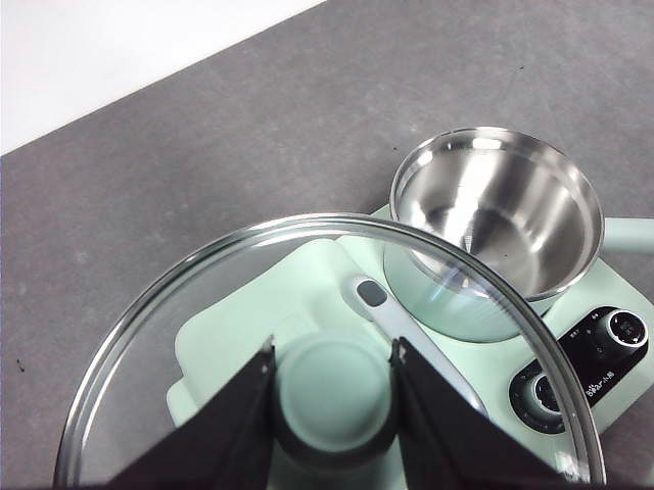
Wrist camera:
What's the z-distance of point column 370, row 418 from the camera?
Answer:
10.0 centimeters
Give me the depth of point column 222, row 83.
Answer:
62.7 centimeters
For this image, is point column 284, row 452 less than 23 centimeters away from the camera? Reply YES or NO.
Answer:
YES
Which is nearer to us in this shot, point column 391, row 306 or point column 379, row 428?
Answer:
Point column 379, row 428
